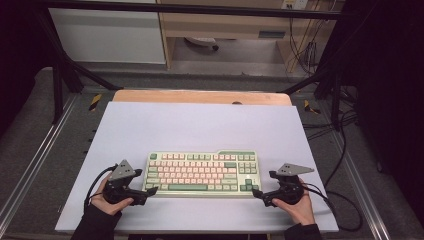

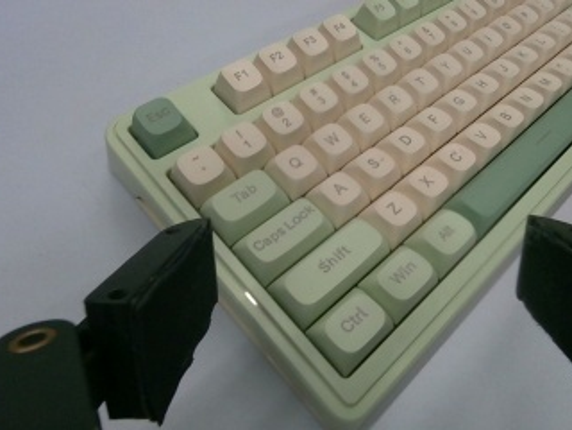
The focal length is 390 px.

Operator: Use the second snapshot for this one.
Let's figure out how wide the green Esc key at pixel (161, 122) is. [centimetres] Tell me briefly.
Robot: Something like 1.8cm.
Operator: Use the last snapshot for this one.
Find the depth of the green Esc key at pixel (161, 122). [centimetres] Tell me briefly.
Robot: Somewhere near 14.0cm.
